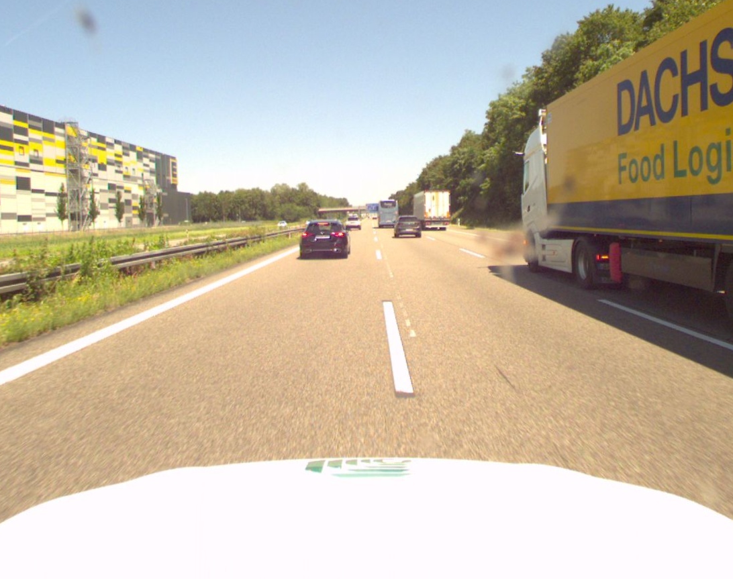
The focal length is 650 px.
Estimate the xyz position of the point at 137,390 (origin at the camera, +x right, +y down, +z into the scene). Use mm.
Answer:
(-2042, 858, 5838)

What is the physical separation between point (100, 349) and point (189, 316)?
247 centimetres

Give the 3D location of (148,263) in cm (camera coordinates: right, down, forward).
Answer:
(-629, -80, 1847)

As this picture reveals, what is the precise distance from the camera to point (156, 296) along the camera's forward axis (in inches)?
506

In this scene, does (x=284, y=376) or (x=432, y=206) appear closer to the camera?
(x=284, y=376)

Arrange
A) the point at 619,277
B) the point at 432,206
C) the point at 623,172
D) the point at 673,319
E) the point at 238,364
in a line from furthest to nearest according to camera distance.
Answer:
the point at 432,206
the point at 619,277
the point at 623,172
the point at 673,319
the point at 238,364

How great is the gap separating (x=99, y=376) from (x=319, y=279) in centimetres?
969

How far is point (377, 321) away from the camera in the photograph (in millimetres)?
9547

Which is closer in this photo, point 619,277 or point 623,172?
point 623,172

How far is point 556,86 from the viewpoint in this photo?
188ft

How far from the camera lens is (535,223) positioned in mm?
16878

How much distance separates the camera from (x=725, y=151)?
775 centimetres

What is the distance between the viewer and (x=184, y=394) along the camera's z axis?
19.0 ft

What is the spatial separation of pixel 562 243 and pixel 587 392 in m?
9.23

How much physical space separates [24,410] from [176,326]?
401 cm

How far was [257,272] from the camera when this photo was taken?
18.5 m

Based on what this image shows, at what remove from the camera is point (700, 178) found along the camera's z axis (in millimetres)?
8362

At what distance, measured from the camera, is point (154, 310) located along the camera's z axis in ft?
36.0

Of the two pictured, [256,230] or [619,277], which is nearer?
[619,277]

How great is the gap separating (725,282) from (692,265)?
2.65ft

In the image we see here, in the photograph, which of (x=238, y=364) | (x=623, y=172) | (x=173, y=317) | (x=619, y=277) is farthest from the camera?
(x=619, y=277)

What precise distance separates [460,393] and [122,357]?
384 centimetres

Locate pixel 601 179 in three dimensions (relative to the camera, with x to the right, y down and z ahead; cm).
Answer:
(423, -200, 1175)
